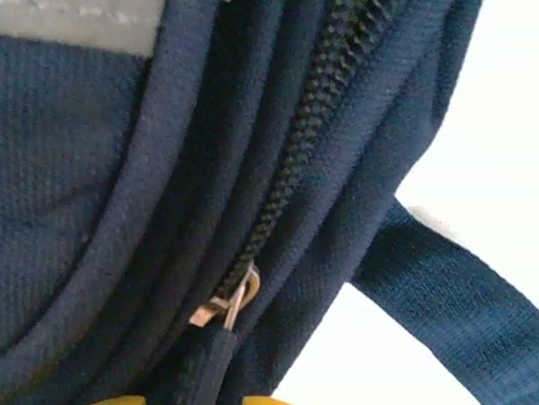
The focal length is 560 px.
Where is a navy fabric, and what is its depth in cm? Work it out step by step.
Position in the image: (479, 325)
Edge pixels: (441, 361), (512, 287)
Size in the image = √((512 − 441)² + (361 − 287)²) = 103 px
Actual size ≈ 2.5 cm
Distance = focal length × actual size ÷ size in the image = 560 × 2.5 ÷ 103 = 13.6 cm
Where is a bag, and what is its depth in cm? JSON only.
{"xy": [29, 154], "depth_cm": 6.3}
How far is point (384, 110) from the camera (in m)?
0.085
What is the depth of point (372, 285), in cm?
13.6
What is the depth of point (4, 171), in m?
0.063
